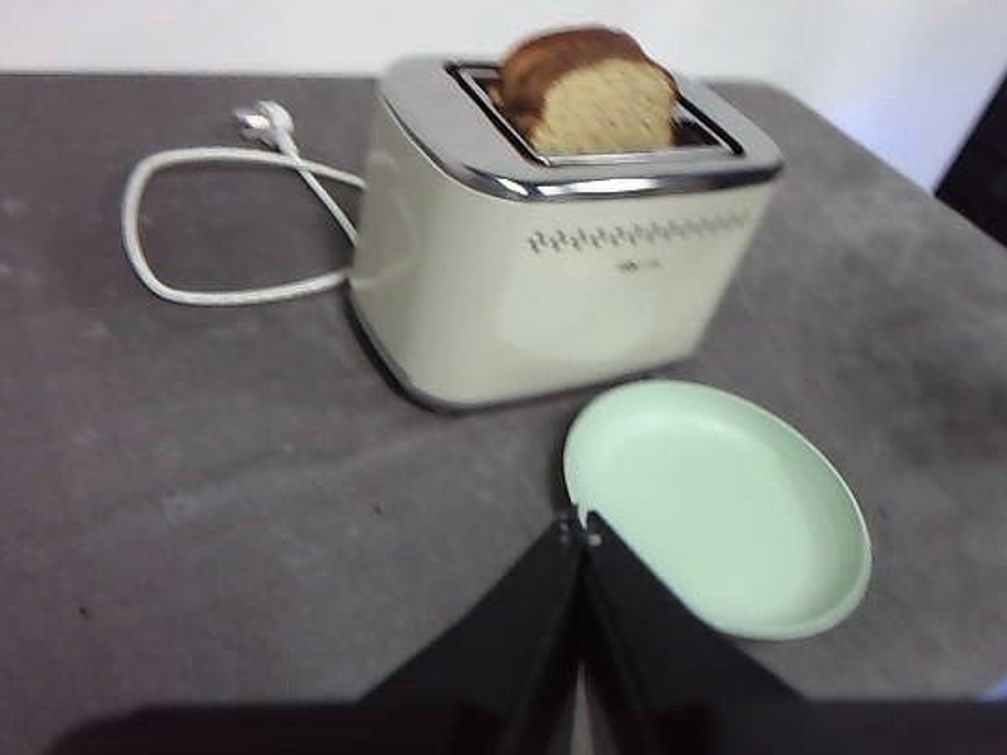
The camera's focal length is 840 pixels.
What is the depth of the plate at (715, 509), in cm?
50.9
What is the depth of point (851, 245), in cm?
88.5
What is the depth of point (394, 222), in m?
0.49
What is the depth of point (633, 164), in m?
0.48
